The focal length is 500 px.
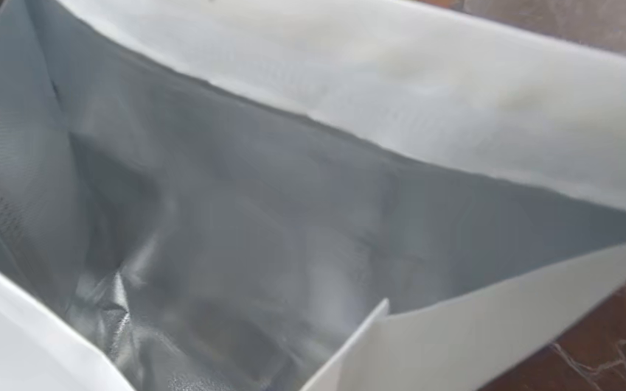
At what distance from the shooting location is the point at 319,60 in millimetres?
110

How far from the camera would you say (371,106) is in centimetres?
11.6

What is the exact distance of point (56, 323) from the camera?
0.305ft

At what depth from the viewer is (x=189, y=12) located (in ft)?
0.36

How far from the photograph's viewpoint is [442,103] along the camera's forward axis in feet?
0.36

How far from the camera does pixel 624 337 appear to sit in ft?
1.47
